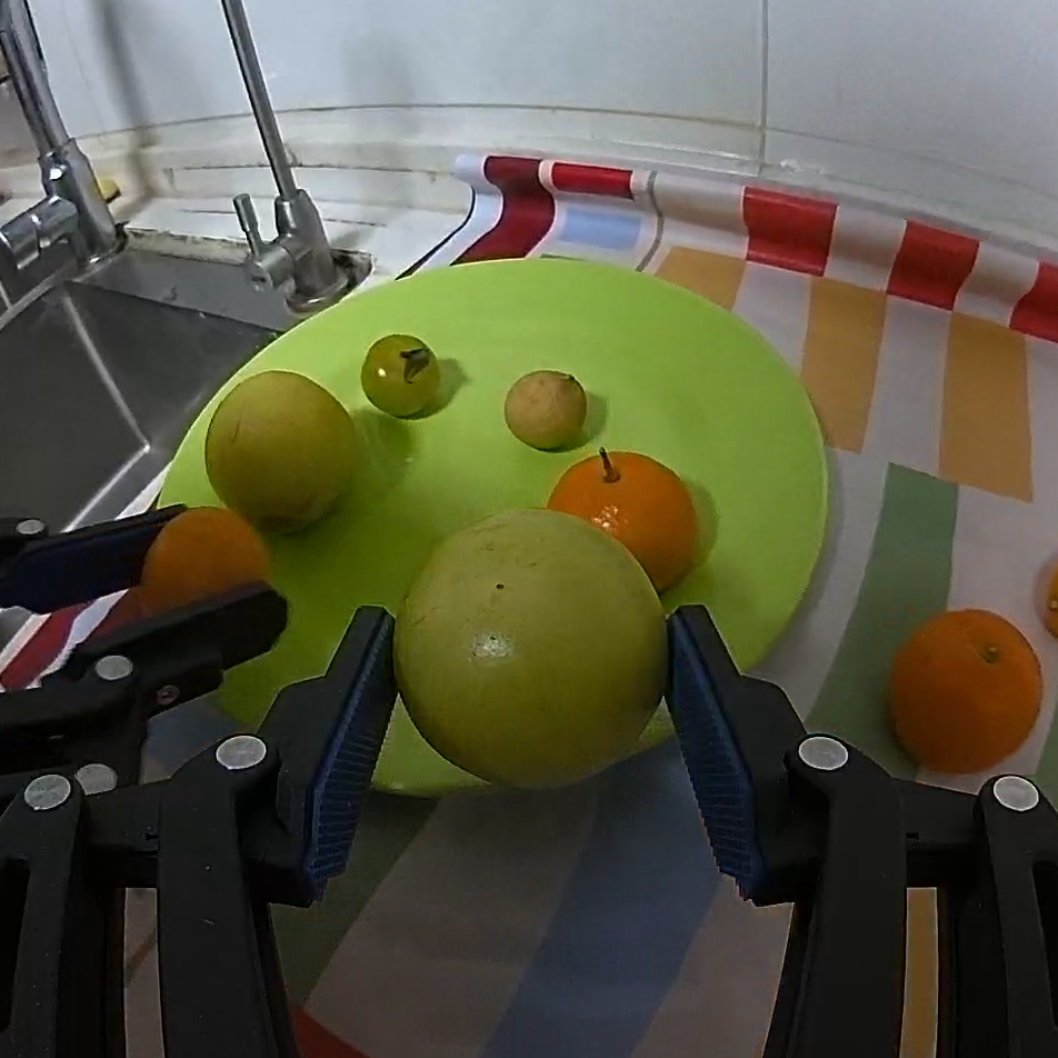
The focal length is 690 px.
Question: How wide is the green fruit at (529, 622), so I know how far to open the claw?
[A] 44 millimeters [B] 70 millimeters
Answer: A

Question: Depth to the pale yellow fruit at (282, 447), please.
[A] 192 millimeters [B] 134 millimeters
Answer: A

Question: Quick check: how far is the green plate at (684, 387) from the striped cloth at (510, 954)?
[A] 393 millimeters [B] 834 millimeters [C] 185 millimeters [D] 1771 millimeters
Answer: C

